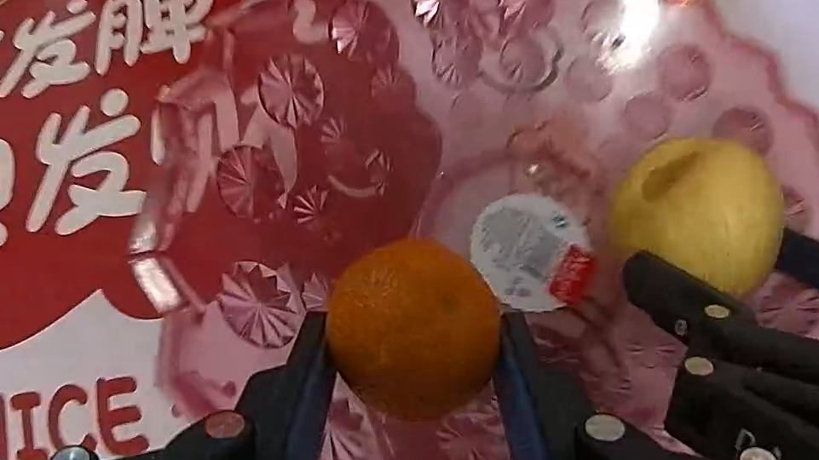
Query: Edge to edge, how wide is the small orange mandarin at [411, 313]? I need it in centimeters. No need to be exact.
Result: About 4 cm across.
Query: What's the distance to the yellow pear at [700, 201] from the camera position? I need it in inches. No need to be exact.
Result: It's about 6 in away.
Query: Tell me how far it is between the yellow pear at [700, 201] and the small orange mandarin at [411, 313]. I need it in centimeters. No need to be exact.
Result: ~11 cm
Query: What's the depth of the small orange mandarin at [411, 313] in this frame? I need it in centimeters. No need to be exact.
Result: About 10 cm from the camera.
